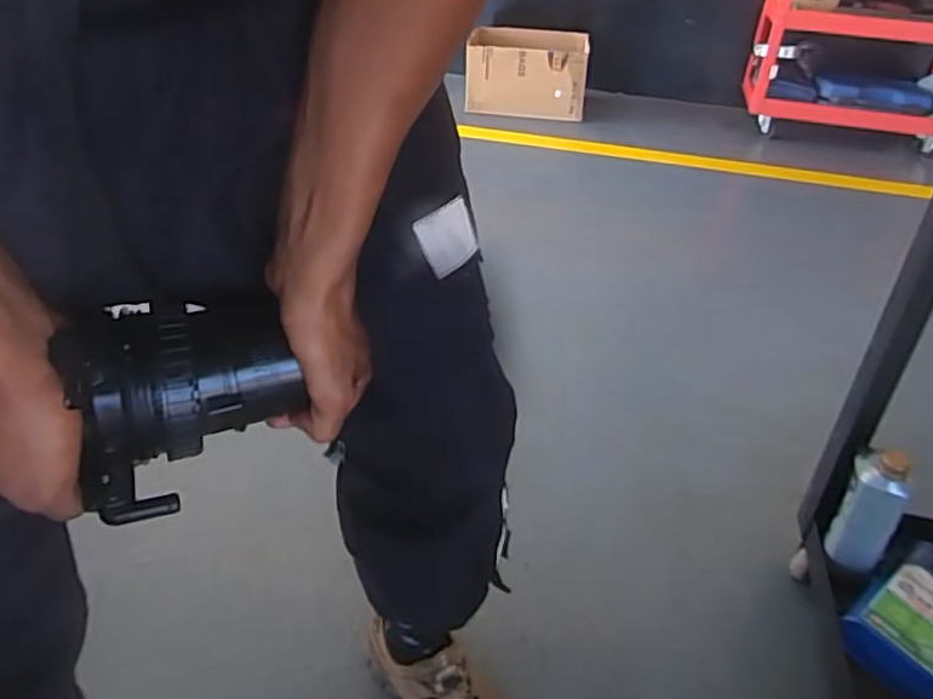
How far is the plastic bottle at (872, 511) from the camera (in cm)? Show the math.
Endpoints: (894, 451), (846, 572)
True size ≈ 16.8 cm
Apparent size = √((894 - 846)² + (572 - 451)²) = 130 px
Focal length ≈ 680 px
Depth = focal length × true size / apparent size = 680 × 16.8 / 130 = 87.9 cm
